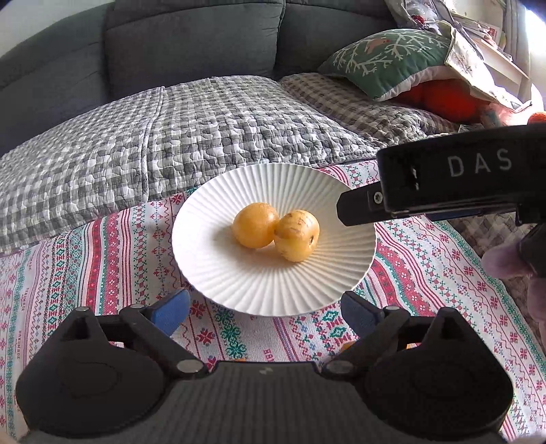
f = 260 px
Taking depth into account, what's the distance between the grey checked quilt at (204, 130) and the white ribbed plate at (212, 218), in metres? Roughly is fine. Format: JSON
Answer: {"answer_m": 0.17}
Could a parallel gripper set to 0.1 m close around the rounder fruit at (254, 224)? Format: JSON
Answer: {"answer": true}
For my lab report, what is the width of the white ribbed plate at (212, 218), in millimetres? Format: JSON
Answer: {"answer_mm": 209}
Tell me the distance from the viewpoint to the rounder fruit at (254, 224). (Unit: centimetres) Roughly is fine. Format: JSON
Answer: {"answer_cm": 26}
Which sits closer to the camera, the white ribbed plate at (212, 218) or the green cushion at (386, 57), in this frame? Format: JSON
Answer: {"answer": "white ribbed plate"}
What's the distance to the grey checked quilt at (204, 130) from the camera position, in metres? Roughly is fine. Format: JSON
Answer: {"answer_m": 0.38}
